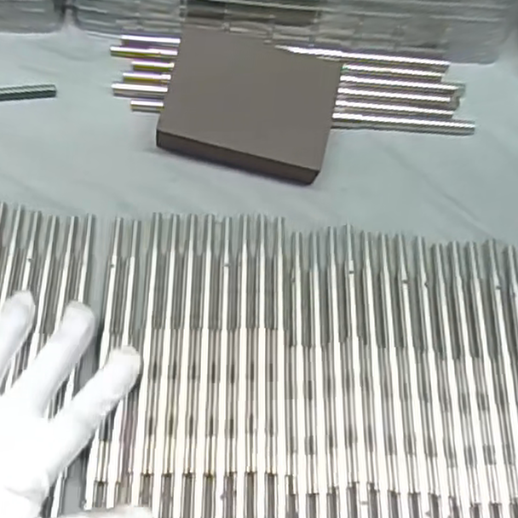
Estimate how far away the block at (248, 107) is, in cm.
40.5
